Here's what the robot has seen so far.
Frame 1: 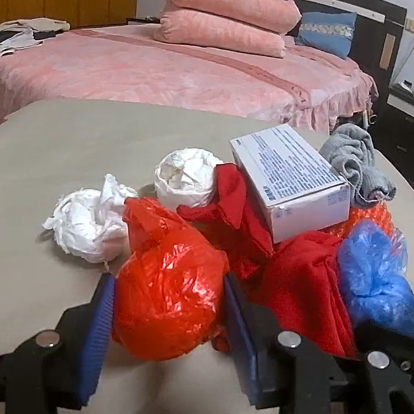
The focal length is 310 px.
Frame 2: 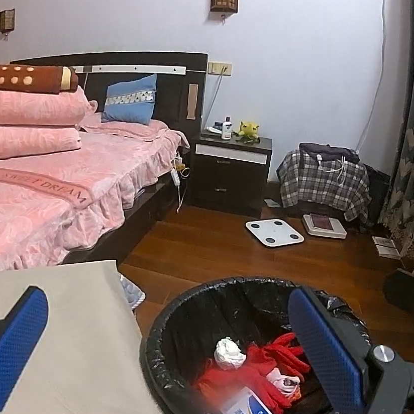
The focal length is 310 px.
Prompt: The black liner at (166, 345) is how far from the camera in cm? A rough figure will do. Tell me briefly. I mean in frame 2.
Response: The distance between the lens and the black liner at (166, 345) is 42 centimeters.

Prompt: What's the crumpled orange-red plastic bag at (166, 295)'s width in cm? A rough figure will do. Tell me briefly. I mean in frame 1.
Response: The width across the crumpled orange-red plastic bag at (166, 295) works out to 4 centimeters.

